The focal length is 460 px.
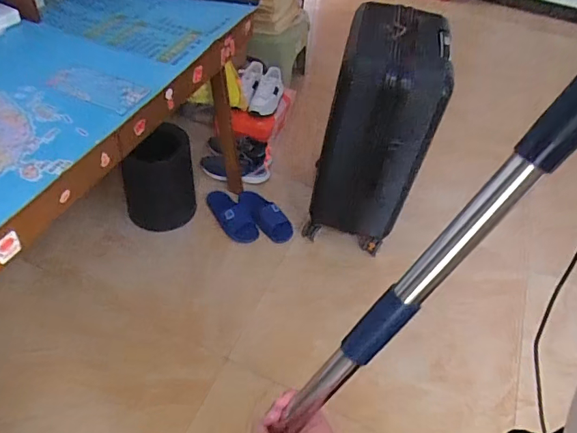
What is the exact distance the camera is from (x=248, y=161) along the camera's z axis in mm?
1861

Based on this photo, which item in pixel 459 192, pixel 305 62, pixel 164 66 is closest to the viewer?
pixel 164 66

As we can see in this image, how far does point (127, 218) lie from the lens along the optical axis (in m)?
1.650

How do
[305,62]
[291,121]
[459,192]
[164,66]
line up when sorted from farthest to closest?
[305,62], [291,121], [459,192], [164,66]

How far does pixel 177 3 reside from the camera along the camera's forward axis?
3.621ft

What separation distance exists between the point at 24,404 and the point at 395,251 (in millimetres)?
1247

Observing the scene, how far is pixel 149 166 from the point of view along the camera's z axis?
1488 mm

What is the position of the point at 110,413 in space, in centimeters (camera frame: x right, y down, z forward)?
(-45.8, 50.6, 116.6)

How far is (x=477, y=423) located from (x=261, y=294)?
0.746 m

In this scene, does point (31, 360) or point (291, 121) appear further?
point (291, 121)

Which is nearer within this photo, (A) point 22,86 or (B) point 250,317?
(A) point 22,86

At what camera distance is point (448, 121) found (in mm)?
2181

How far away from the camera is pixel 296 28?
2167 millimetres

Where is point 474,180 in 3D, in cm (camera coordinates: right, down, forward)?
(77.2, -14.9, 195.7)

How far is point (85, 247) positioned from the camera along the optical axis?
1504 millimetres

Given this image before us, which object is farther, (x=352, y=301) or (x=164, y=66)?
(x=352, y=301)

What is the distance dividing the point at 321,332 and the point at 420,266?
46.01 inches

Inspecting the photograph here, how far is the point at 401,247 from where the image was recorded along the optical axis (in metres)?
1.685

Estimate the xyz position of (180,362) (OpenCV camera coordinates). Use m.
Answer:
(-0.325, 0.438, 1.374)

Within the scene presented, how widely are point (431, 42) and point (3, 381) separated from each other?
61.55 inches

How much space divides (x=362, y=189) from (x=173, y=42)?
736mm

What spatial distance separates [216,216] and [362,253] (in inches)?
21.94

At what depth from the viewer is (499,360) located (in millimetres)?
1494
